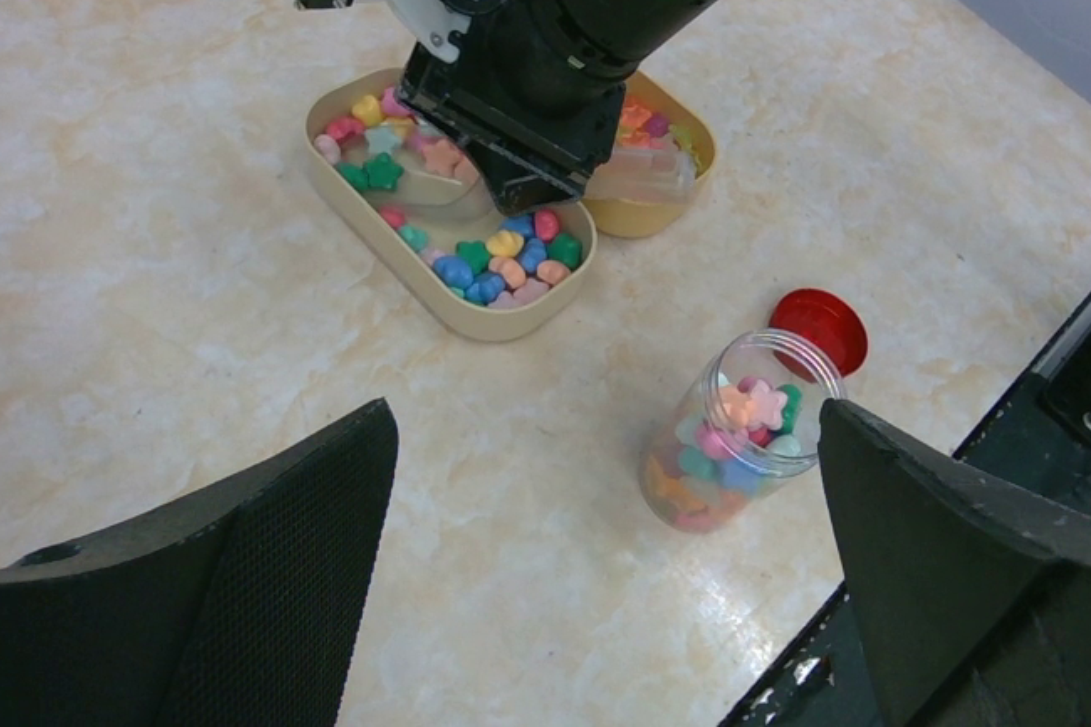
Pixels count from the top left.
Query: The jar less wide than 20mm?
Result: no
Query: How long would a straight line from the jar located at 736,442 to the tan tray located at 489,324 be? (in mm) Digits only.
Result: 155
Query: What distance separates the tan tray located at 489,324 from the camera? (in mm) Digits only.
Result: 398
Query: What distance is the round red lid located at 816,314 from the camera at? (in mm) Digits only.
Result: 477
